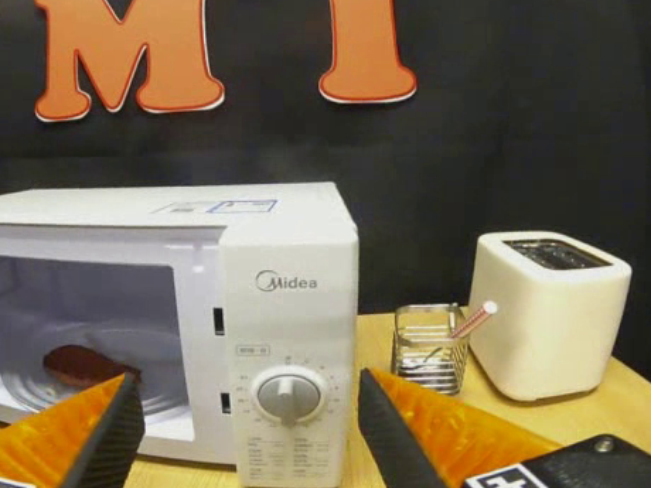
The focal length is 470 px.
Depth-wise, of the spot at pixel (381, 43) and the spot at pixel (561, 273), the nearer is the spot at pixel (561, 273).
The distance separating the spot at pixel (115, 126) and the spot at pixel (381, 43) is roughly 44.4 cm.
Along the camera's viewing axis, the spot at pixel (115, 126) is 63.0 cm out.
